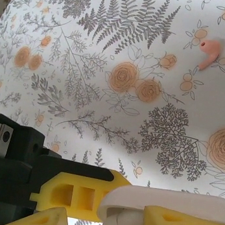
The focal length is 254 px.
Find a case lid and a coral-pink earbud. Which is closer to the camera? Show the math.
Case lid: at (178, 201), depth ~ 9.0 cm
Coral-pink earbud: at (209, 53), depth ~ 25.2 cm
Depths: 9.0 < 25.2
Answer: case lid
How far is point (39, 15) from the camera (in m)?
0.45
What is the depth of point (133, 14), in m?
0.33
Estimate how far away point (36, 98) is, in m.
0.39
